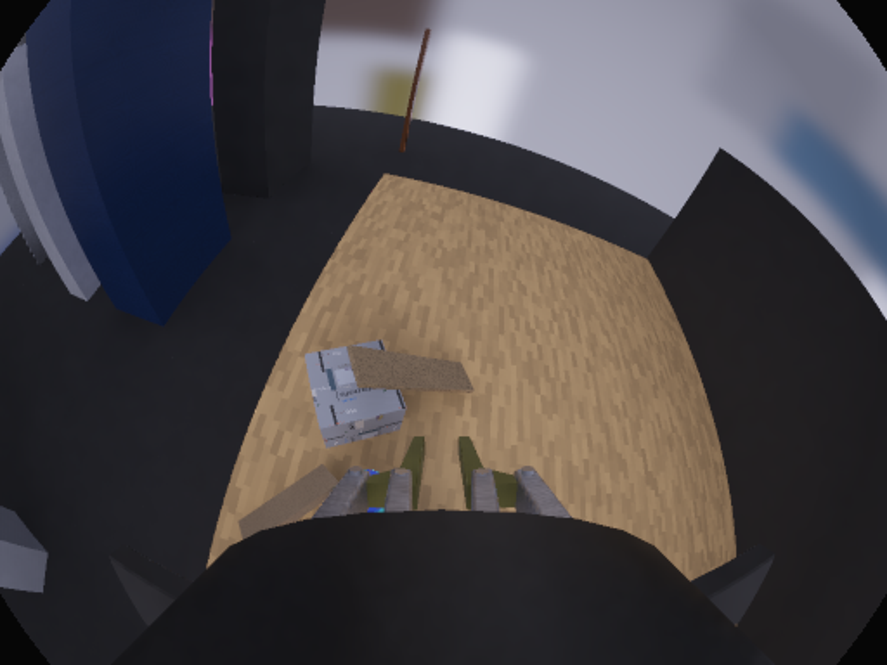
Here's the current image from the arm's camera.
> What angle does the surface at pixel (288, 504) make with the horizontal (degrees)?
~45 degrees
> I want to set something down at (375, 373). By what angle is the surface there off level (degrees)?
~31 degrees
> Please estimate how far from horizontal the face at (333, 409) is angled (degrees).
~0 degrees
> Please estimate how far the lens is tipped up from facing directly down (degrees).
~40 degrees
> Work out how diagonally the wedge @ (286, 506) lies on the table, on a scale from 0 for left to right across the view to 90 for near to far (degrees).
~45 degrees
